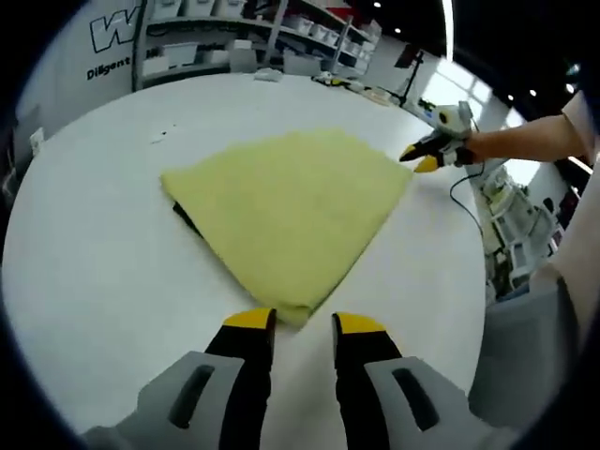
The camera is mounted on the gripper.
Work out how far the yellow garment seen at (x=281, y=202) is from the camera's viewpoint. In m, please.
0.217 metres.

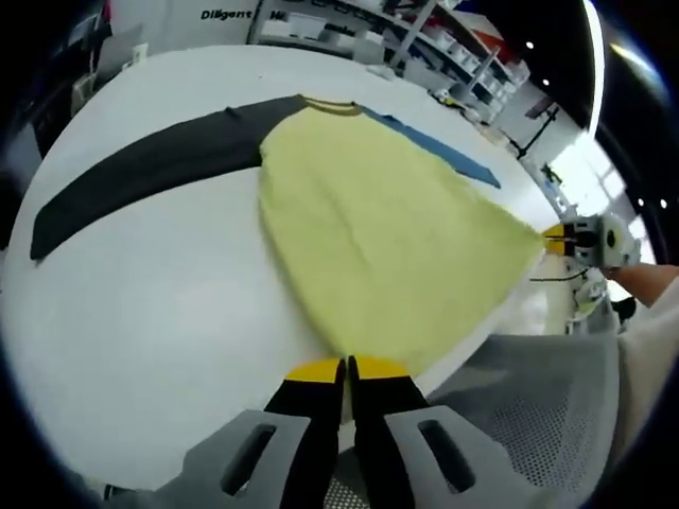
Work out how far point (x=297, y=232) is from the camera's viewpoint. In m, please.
0.185 metres.

